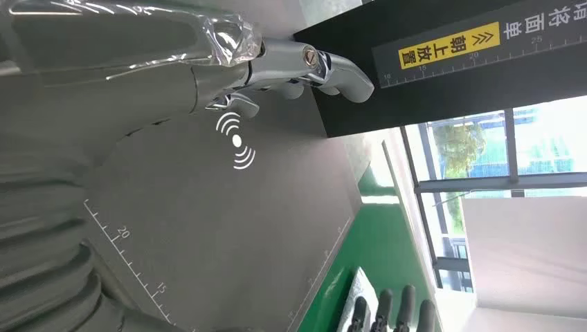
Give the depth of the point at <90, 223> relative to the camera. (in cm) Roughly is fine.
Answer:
It's roughly 16 cm from the lens.
